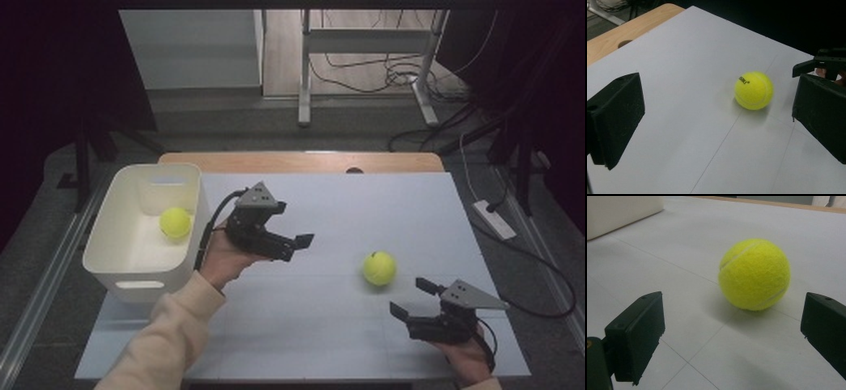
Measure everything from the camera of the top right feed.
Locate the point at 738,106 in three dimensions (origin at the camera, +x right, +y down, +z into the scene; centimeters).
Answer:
(4.1, 1.7, 33.1)

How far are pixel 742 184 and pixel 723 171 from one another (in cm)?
3.1

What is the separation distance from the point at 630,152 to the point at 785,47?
44.3 centimetres

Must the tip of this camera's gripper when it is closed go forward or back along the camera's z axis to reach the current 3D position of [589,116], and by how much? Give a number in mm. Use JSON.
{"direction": "back", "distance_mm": 51}

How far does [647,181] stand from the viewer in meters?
0.23

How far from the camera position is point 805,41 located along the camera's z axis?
984mm

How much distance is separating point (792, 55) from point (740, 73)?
172 millimetres

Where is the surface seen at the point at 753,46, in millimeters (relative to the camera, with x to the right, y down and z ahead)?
(95, -132, 462)

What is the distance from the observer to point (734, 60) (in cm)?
41.4

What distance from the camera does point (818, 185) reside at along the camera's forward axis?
26.3 cm

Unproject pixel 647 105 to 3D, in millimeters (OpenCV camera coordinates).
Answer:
(-121, 15, 300)

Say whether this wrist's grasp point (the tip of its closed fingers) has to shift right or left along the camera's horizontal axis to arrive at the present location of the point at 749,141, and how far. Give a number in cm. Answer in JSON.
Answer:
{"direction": "right", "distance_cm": 5.5}

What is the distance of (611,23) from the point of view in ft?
5.07

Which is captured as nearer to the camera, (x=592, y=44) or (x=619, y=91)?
(x=619, y=91)

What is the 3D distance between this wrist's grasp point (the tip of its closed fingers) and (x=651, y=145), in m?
0.19

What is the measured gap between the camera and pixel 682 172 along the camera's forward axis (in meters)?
0.24

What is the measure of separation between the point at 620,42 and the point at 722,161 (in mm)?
377

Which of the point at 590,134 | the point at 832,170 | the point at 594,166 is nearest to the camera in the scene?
the point at 590,134

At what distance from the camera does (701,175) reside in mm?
244

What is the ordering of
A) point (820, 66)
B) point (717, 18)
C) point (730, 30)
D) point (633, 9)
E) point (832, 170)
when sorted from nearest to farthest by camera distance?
point (832, 170)
point (820, 66)
point (730, 30)
point (717, 18)
point (633, 9)

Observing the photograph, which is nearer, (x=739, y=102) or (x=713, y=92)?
(x=739, y=102)

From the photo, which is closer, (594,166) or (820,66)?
(594,166)

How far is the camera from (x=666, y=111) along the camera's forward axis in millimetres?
298

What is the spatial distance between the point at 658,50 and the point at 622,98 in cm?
35.2

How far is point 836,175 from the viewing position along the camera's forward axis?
27.7 centimetres

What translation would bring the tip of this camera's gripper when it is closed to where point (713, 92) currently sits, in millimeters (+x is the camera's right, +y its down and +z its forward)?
(-5, -4, 235)

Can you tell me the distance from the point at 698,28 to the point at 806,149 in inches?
15.02
